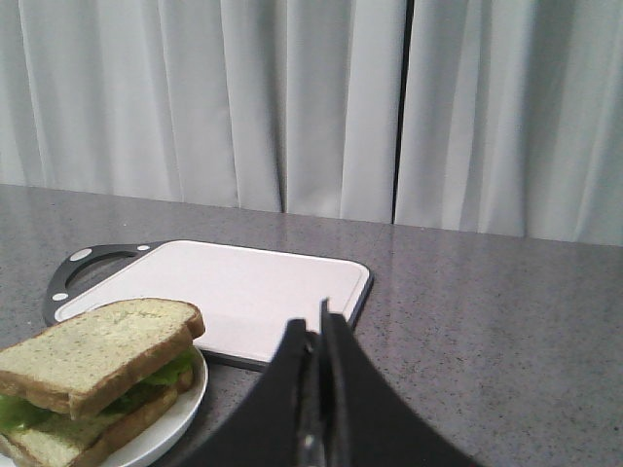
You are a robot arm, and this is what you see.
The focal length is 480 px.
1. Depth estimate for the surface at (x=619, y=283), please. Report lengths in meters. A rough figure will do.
Approximately 0.59 meters
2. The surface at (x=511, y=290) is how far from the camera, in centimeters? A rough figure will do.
Approximately 57 centimeters
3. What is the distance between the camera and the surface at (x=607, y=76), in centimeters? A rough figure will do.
Approximately 63 centimeters
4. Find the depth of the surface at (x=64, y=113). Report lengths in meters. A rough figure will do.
Approximately 0.92 meters
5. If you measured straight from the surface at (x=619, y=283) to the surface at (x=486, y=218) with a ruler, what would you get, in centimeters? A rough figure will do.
Approximately 20 centimeters
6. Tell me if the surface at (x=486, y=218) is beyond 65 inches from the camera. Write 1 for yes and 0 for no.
0
